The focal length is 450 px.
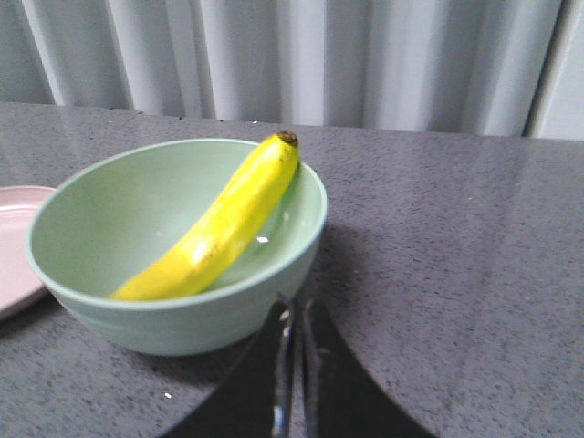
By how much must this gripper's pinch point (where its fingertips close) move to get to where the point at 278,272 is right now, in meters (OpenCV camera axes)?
(-0.010, 0.003, 0.127)

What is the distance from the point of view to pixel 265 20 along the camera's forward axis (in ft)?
1.959

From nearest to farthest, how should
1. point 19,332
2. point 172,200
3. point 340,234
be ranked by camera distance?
point 19,332 → point 172,200 → point 340,234

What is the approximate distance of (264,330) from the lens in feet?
0.313

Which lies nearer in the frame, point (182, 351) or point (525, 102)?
point (182, 351)

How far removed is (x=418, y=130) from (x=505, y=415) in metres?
0.421

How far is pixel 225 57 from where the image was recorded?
623 mm

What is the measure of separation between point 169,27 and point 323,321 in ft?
2.090

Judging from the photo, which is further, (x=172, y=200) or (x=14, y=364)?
(x=172, y=200)

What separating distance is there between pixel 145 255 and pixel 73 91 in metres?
0.480

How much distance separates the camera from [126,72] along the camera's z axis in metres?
0.681

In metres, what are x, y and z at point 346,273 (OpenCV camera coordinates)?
(0.043, 0.054, 0.380)

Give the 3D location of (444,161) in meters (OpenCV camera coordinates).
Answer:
(0.179, -0.057, 0.537)

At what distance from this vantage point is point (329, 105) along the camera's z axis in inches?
24.71

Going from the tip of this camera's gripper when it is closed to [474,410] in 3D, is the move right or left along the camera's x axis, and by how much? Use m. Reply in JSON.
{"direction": "right", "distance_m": 0.109}

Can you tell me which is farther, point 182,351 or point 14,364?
point 14,364

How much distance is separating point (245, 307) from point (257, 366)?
6.64 inches

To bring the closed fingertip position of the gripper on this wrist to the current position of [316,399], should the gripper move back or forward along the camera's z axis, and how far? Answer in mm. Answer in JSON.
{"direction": "back", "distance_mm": 43}

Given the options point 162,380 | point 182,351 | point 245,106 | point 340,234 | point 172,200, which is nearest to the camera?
point 182,351

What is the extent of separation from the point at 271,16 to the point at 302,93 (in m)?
0.107

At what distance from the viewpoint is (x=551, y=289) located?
0.359m

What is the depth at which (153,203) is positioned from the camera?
0.383 meters

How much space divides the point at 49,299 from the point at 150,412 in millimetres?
146

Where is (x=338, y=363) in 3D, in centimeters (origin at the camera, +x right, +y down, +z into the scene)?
(0.8, 2.9, 8.3)

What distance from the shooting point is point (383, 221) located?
44.1 cm

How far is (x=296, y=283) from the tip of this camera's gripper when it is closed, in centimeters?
15.3

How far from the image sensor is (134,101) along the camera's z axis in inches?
27.85
